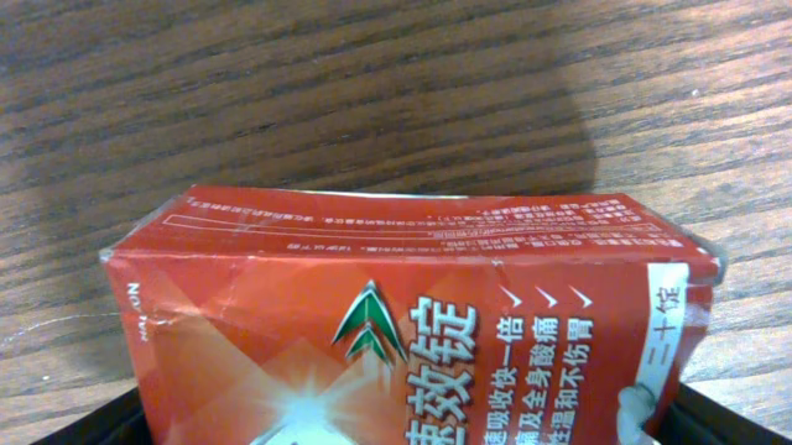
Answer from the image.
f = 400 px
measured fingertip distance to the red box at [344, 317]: 4.6 cm
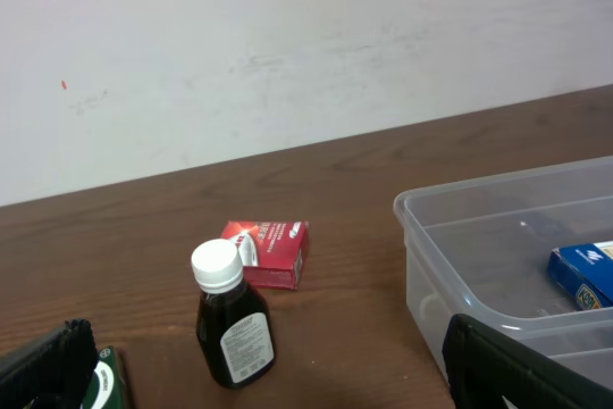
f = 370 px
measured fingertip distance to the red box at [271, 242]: 25.5 cm
